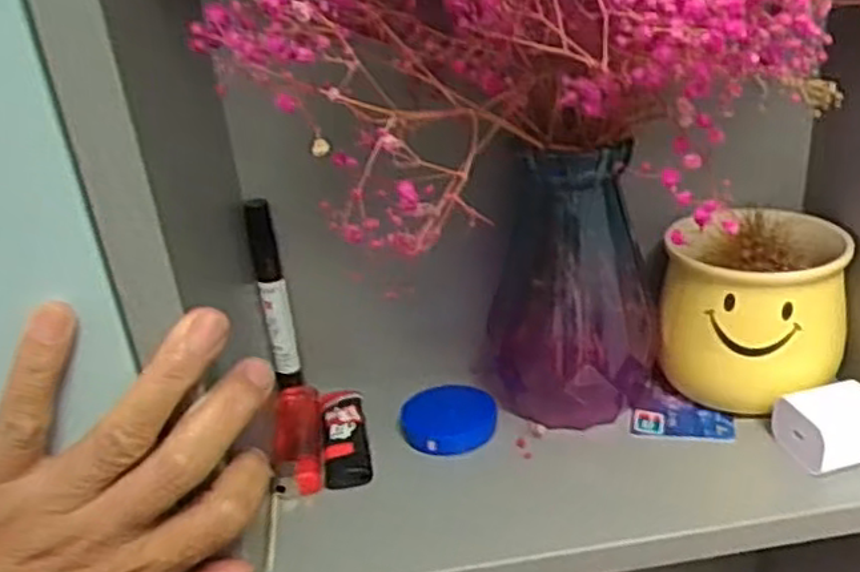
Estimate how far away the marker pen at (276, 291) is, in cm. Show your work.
Edges: (253, 199), (291, 386)
Real size across the view ≈ 9.9 cm
Size in pixels = √((291 - 253)² + (386 - 199)²) = 191 px
Focal length ≈ 860 px
Distance = focal length × real size / size in pixels = 860 × 9.9 / 191 = 44.6 cm
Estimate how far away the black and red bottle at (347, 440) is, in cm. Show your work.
Edges: (344, 391), (348, 489)
Real size across the view ≈ 5.0 cm
Size in pixels = √((348 - 344)² + (489 - 391)²) = 98 px
Distance = focal length × real size / size in pixels = 860 × 5.0 / 98 = 43.9 cm
